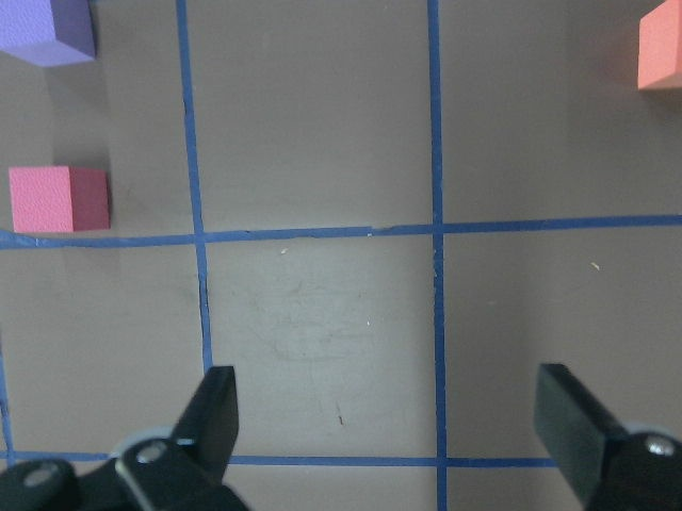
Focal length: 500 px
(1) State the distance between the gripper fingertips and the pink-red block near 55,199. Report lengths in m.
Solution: 0.418 m
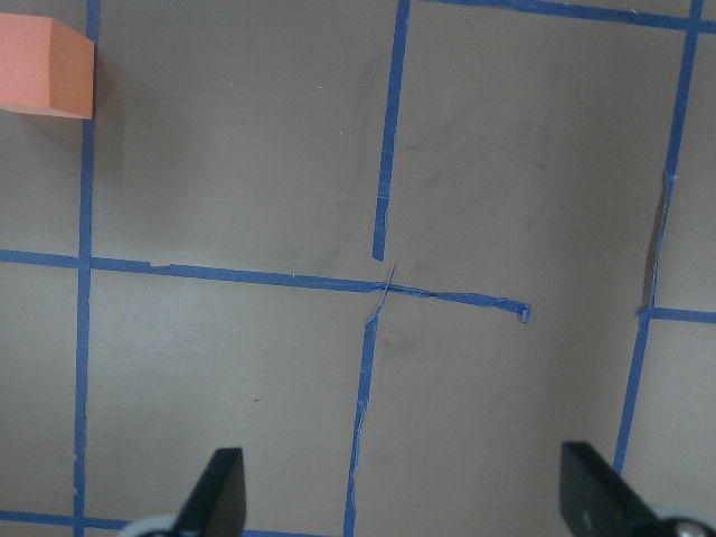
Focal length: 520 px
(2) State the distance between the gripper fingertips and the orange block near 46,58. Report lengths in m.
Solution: 0.362 m
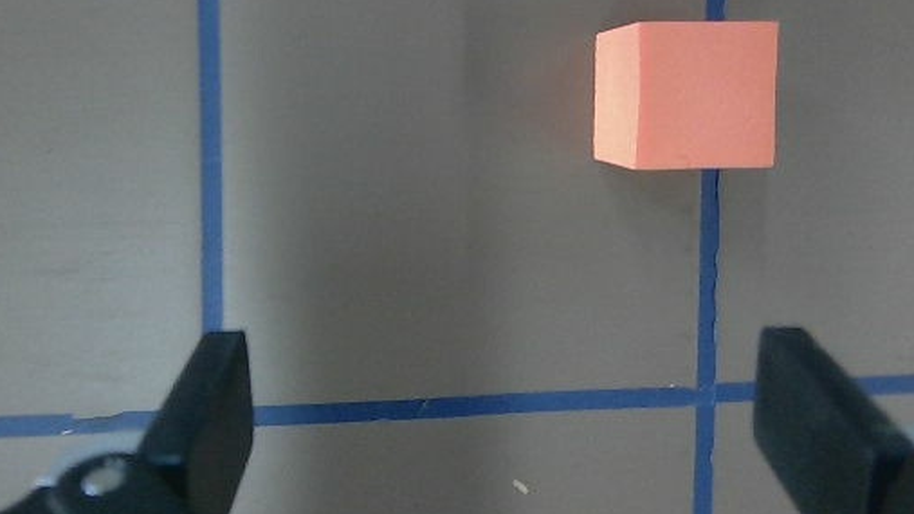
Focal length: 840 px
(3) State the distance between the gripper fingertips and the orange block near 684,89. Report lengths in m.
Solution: 0.217 m
